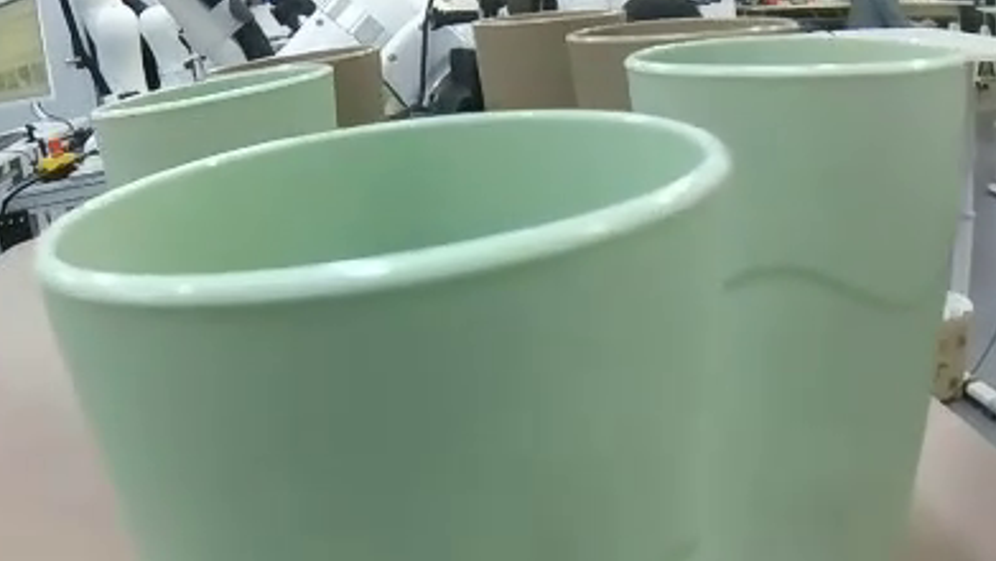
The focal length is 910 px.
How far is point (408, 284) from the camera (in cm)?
6.3
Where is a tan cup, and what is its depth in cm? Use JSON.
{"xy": [599, 49], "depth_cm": 29.7}
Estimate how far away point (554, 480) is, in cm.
7.3
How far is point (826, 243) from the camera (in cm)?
18.0
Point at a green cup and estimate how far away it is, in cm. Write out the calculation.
Position in the image: (156, 131)
Opposite edges: (101, 147), (331, 90)
Apparent size = √((331 − 101)² + (147 − 90)²) = 237 px
True size ≈ 8.0 cm
Depth = focal length × true size / apparent size = 910 × 8.0 / 237 = 30.7 cm
